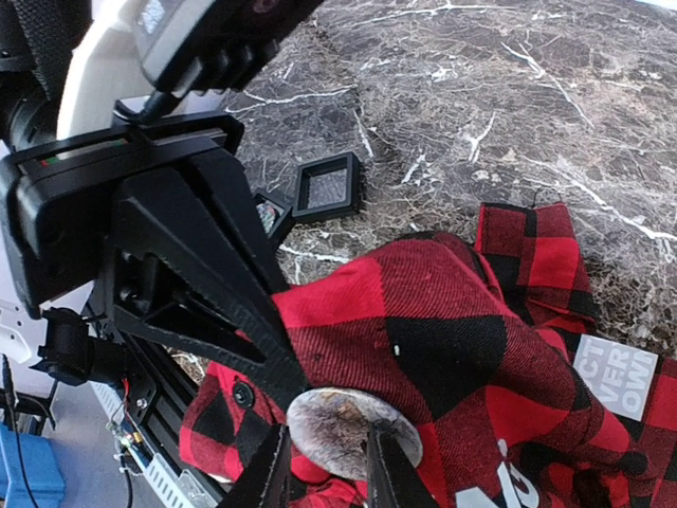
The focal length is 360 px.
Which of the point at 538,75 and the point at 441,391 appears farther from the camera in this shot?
the point at 538,75

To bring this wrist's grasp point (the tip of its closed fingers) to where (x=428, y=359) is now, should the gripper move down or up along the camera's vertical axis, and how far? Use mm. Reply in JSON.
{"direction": "up", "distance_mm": 21}

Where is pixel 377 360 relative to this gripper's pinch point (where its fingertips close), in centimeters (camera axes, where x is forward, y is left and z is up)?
(0.5, -1.3, 2.2)

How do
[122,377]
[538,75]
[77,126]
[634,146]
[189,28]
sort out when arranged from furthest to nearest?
[122,377]
[538,75]
[634,146]
[77,126]
[189,28]

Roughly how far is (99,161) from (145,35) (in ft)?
0.128

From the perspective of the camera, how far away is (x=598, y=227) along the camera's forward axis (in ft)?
0.809

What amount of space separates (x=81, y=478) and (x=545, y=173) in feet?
2.496

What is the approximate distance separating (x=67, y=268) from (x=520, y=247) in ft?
0.921

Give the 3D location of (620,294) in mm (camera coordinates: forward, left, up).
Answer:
(220, -230, -32)

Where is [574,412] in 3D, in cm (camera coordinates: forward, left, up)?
(10.7, -9.4, -6.0)

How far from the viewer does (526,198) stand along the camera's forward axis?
287mm

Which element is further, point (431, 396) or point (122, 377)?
point (122, 377)

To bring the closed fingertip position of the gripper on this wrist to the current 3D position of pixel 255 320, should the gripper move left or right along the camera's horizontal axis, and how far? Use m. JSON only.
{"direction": "left", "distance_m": 0.021}

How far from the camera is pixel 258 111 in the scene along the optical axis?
0.529 metres

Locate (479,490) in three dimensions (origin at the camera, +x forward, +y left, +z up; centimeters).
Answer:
(10.2, -5.4, -8.4)

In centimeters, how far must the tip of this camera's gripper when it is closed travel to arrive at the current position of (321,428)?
0.5

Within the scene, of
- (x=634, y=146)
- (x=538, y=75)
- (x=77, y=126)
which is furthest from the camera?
(x=538, y=75)

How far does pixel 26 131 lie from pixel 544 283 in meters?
0.325

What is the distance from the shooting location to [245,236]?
0.360 ft

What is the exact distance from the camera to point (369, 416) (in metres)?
0.095

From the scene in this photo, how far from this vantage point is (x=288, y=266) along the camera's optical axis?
383 mm

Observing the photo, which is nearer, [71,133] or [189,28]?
[189,28]

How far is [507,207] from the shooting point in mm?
266

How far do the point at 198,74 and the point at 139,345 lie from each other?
46.9cm

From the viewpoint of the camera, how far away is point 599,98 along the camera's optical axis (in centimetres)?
27.9

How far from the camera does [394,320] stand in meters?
0.098

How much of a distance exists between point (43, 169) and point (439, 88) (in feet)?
1.332
